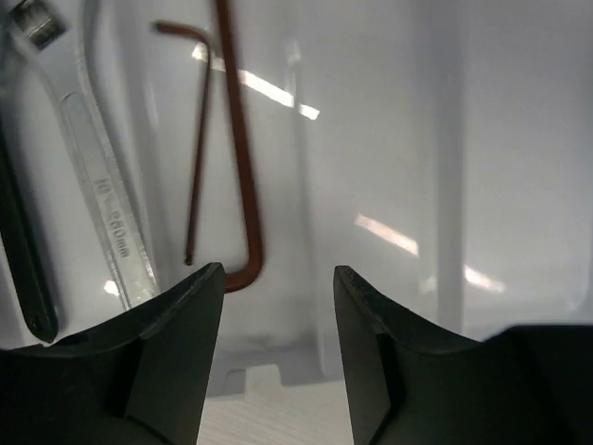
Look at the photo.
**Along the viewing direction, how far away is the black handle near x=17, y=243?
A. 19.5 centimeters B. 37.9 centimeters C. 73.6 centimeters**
A

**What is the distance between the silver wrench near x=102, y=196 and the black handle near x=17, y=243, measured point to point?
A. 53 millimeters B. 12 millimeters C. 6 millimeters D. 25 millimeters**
A

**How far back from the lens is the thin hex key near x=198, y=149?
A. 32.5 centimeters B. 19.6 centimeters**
B

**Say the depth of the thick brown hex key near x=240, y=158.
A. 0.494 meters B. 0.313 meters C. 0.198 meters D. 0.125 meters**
C

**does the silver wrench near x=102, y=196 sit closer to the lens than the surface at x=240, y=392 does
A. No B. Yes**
B

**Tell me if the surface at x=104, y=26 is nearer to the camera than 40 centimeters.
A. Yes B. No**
A

